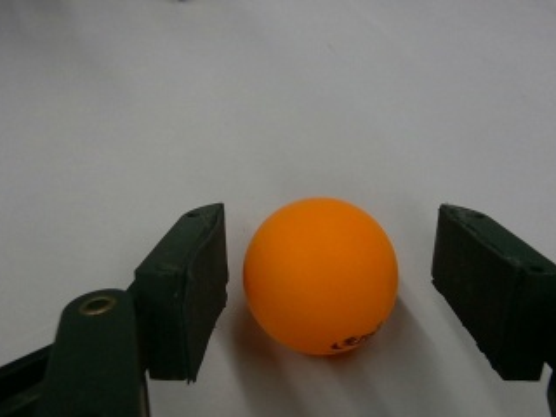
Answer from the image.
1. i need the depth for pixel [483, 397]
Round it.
10 cm
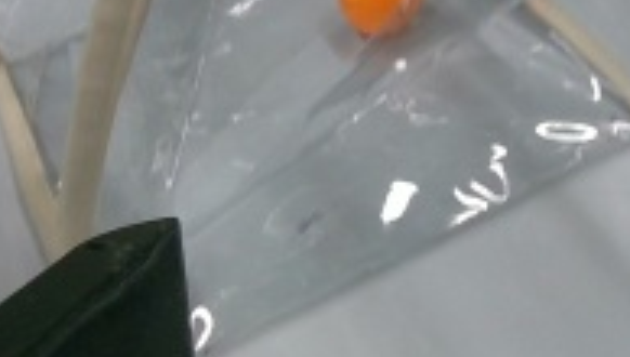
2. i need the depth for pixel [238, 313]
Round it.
27 cm
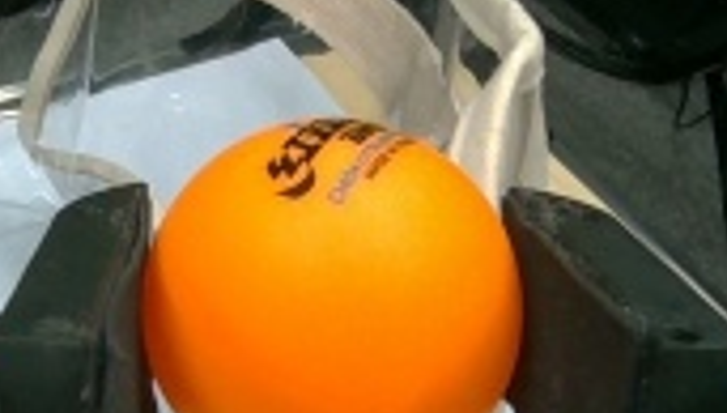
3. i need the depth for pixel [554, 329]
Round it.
9 cm
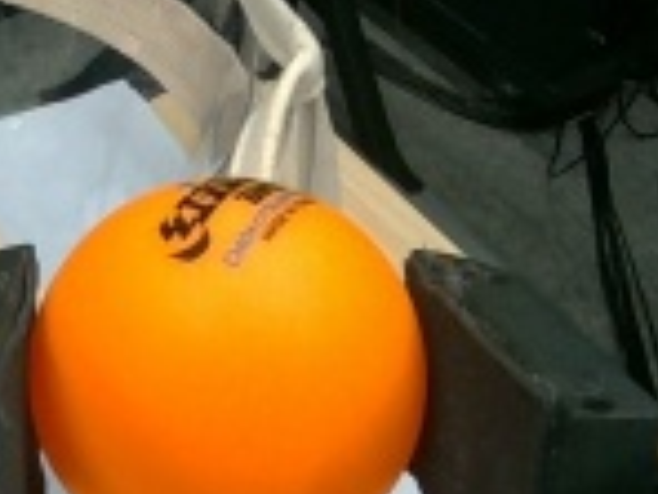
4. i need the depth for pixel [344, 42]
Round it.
151 cm
